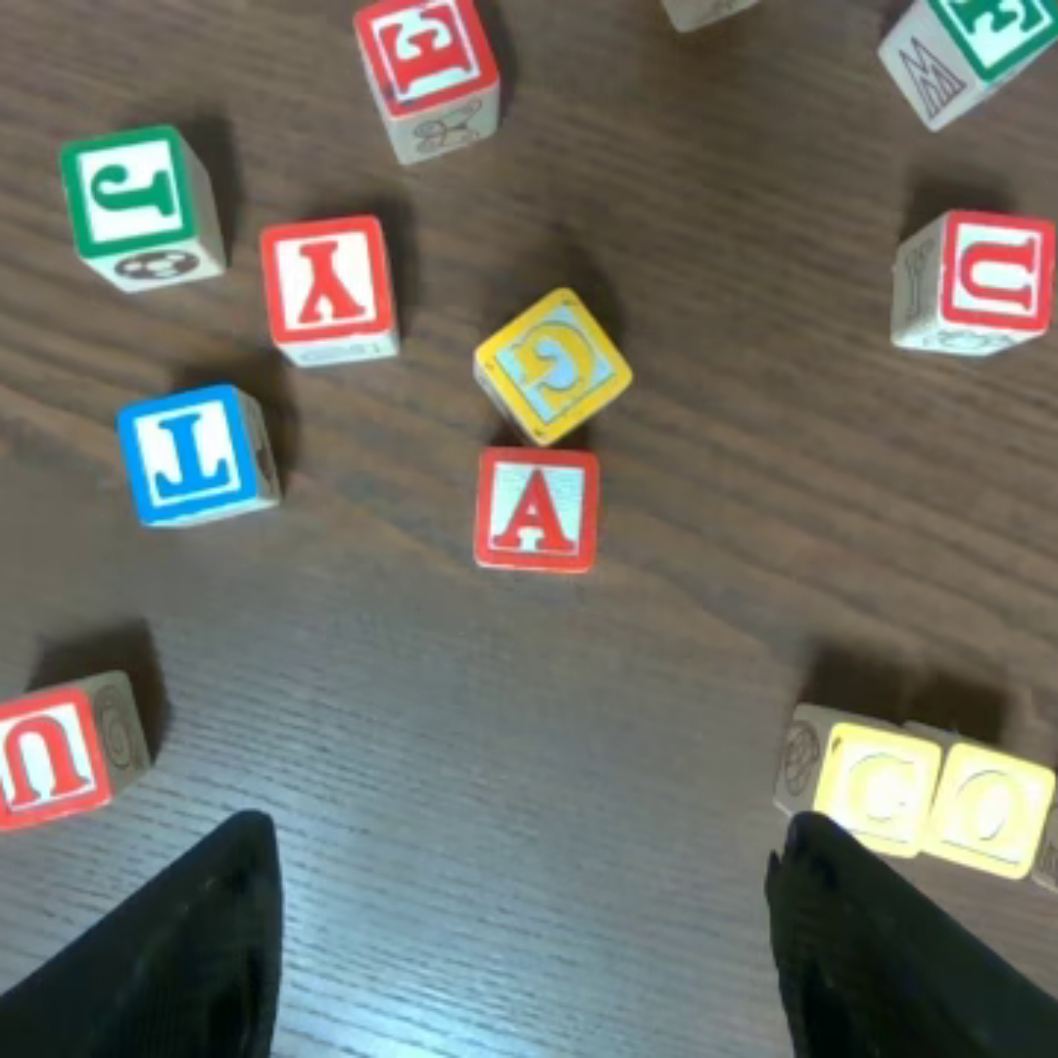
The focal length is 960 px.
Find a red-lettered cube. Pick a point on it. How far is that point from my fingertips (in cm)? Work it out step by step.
Where the fingertips would meet: at (511, 868), depth ~ 9.5 cm
Red-lettered cube: at (327, 263), depth ~ 23.8 cm
Forward = object depth - fingertip depth = 23.8 - 9.5 = 14.3 cm
Right of the fingertips ~ -4.7 cm
Down from the fingertips ~ -10.0 cm
Distance = sqrt(forward**2 + right**2 + down**2) = sqrt(14.3**2 + (-4.7)**2 + (-10.0)**2) = 18.1 cm
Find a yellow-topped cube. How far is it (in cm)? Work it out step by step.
Location: (551, 365)
Edges: (501, 407), (602, 331)
Size in the image = sqrt((602 - 501)**2 + (407 - 331)**2) = 126 px
Real size ~ 3.2 cm
Depth = focal length * real size / size in the image = 960 * 3.2 / 126 = 24.4 cm
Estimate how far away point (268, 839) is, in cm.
9.2
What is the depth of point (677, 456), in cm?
27.3
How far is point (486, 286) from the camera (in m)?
0.271
